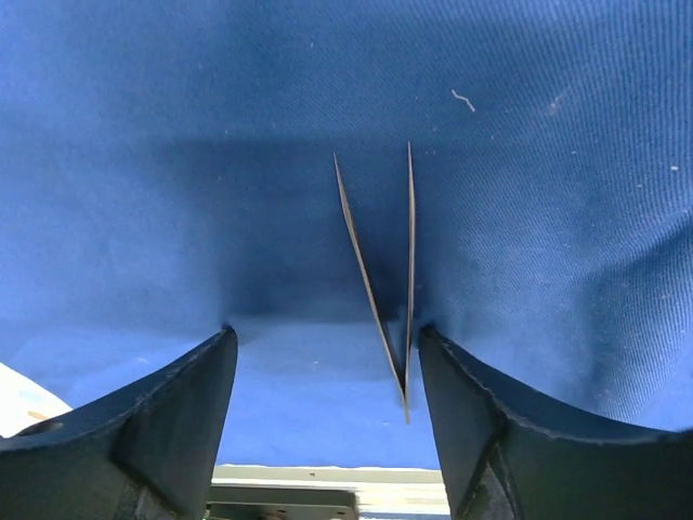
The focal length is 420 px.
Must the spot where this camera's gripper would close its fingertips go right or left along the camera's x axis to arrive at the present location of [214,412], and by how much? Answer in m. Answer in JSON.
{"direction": "left", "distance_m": 0.033}

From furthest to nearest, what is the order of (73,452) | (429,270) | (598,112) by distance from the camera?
(429,270) → (598,112) → (73,452)

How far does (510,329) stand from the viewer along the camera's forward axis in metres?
0.138

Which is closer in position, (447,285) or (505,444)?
(505,444)

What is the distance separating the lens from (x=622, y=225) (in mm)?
106

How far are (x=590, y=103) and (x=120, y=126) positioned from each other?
0.101 meters

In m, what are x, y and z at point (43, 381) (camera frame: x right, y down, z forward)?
(-0.135, 0.052, 0.182)

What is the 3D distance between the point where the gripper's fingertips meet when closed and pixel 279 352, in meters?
0.022

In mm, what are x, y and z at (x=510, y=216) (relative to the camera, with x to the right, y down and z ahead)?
(39, -12, 106)

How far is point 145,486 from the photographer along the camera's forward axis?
0.083 m

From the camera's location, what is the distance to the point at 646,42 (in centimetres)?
7.7

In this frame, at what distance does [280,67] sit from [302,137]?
0.015 metres

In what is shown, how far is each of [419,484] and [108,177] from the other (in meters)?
0.246

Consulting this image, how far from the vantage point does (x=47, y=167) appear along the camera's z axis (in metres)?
0.104

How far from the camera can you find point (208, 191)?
0.106 metres

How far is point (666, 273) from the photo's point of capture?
0.115 m

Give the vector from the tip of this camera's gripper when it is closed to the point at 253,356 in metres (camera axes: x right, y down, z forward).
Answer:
(-0.029, 0.011, 0.010)

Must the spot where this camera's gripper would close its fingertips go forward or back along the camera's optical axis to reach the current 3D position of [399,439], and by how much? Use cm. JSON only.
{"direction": "forward", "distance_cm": 5.4}

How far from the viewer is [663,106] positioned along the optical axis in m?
0.084

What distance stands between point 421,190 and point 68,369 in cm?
16.5

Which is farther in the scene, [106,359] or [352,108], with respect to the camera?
[106,359]

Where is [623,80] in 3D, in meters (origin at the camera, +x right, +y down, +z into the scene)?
(0.053, -0.036, 0.082)

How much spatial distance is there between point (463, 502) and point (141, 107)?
4.70 inches

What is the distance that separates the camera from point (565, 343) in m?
0.141

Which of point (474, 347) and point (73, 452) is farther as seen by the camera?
point (474, 347)

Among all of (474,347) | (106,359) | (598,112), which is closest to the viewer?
(598,112)
